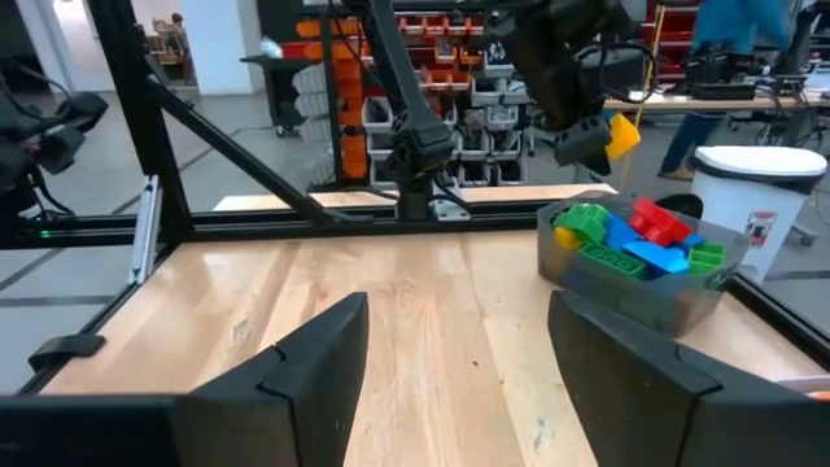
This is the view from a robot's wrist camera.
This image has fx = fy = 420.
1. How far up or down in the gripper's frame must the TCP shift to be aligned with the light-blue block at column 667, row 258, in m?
0.119 metres down
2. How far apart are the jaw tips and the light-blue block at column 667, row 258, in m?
0.410 metres
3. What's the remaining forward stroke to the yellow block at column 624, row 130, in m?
0.343 metres
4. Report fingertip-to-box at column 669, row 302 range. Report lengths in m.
0.396 metres
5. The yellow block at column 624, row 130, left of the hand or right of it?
right
